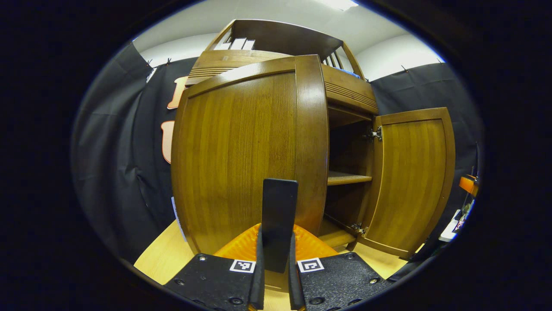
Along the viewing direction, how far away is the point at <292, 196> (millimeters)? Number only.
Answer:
100
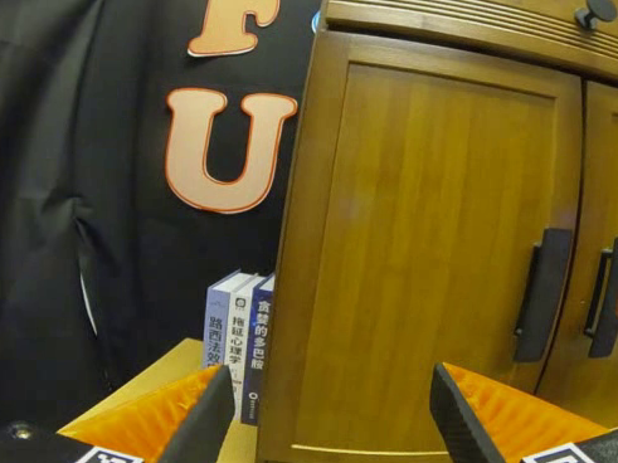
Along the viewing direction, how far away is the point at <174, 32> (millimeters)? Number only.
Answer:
848
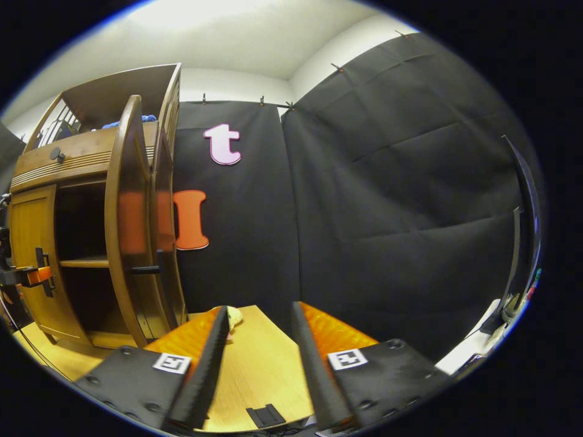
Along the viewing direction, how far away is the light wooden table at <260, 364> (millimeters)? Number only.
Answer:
404
